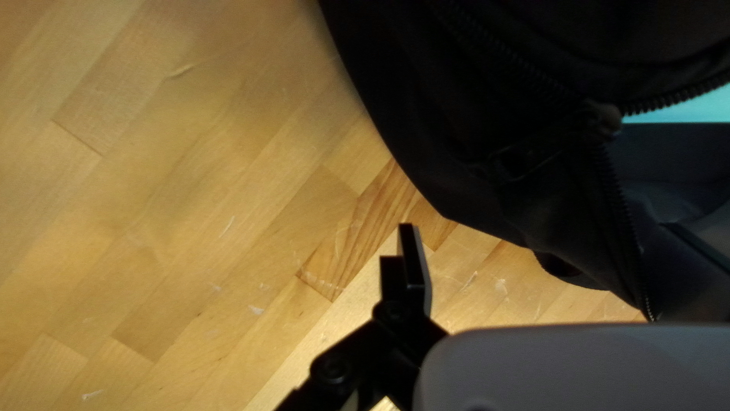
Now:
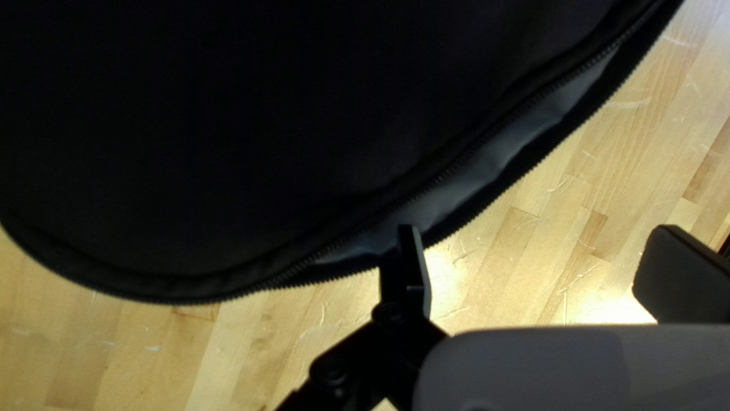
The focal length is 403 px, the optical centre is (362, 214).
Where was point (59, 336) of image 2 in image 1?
[170, 260]
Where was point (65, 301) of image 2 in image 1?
[196, 222]
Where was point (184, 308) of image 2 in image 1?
[309, 275]
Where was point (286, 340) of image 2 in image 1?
hidden
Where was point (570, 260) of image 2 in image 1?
hidden
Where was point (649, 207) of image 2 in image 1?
out of view
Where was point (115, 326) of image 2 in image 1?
[230, 270]
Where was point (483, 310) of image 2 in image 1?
hidden
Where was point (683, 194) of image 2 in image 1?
out of view
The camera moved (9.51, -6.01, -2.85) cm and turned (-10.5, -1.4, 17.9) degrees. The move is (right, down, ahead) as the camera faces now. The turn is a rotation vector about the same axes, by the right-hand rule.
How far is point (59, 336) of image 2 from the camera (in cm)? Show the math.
Match in image 1: (170, 260)
Lens distortion: small
Corrected for the turn = (170, 260) rotated by (10.5, 1.4, -17.9) degrees = (196, 241)
Disparity in x = 196 - 59 = 137 px
Pixels from centre = 196 - 362 = -166 px
Depth = (focal length * move right - pixels from centre * move ahead) / disparity = (403 * 9.51 - (-166) * (-2.85)) / 137 = (3832.53 - 473.1) / 137 = 3359.43 / 137 = 24.5 cm
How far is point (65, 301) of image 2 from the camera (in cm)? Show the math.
Match in image 1: (196, 222)
Lens distortion: small
Corrected for the turn = (196, 222) rotated by (10.5, 1.4, -17.9) degrees = (206, 198)
Disparity in x = 206 - 65 = 141 px
Pixels from centre = 206 - 362 = -156 px
Depth = (focal length * move right - pixels from centre * move ahead) / disparity = (403 * 9.51 - (-156) * (-2.85)) / 141 = (3832.53 - 444.6) / 141 = 3387.93 / 141 = 24.0 cm
